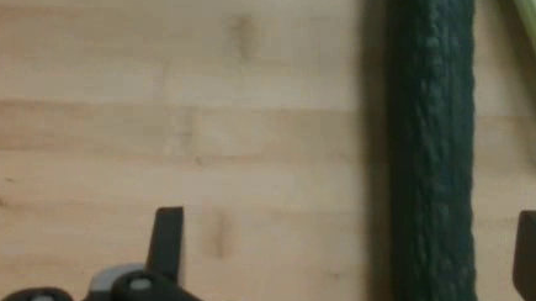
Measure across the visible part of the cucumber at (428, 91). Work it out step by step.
Actual size ≈ 3.6 cm
Opposite edges: (387, 92), (472, 91)
Size in pixels = √((472 - 387)² + (92 - 91)²) = 85 px
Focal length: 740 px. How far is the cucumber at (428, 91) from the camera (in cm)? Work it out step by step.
Distance = focal length × actual size / size in pixels = 740 × 3.6 / 85 = 31.3 cm
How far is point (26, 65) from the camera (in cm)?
35.9
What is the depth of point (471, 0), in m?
0.33
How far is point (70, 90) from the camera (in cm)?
35.6
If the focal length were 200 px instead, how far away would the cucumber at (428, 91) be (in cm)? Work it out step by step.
Distance = focal length × actual size / size in pixels = 200 × 3.6 / 85 = 8.5 cm
